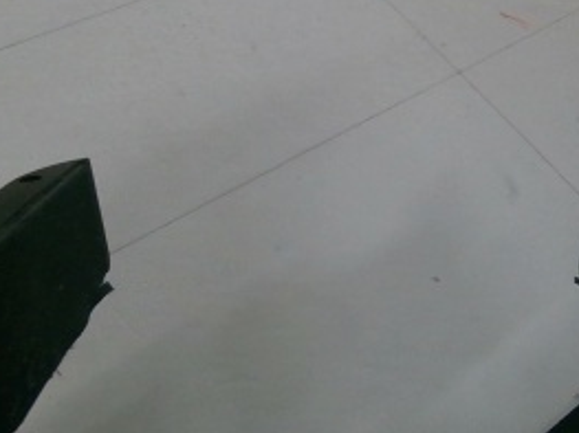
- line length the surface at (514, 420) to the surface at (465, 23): 15.0 centimetres
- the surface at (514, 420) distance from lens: 12.4 centimetres
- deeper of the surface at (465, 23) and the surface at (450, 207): the surface at (465, 23)
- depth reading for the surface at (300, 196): 15.2 centimetres
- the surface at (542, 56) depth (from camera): 18.4 centimetres
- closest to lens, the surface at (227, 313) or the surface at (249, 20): the surface at (227, 313)
